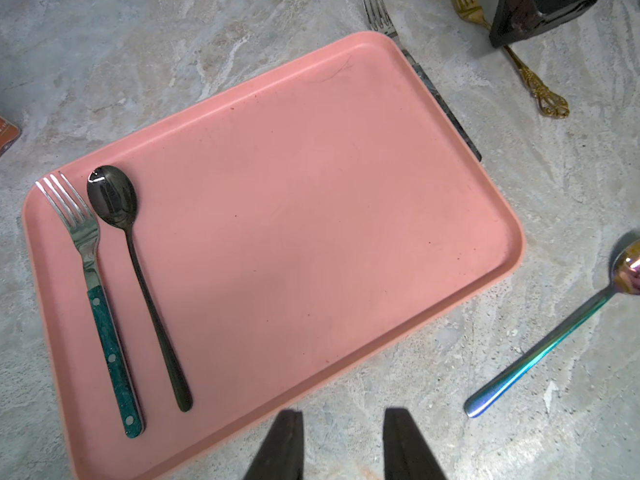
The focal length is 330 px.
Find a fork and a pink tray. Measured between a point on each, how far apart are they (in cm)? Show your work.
Fork: pixel (77, 216), depth ~ 29.5 cm
Pink tray: pixel (327, 220), depth ~ 29.0 cm
Difference across the image ~ 22.6 cm
Depth difference = 29.5 - 29.0 = 0.5 cm
Total distance = sqrt(difference across the image**2 + depth difference**2) = sqrt(22.6**2 + 0.5**2) = 22.6 cm
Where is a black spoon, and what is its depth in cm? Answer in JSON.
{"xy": [113, 198], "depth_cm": 28.6}
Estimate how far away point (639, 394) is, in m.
0.248
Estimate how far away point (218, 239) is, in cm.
28.7
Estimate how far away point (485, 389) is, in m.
0.250
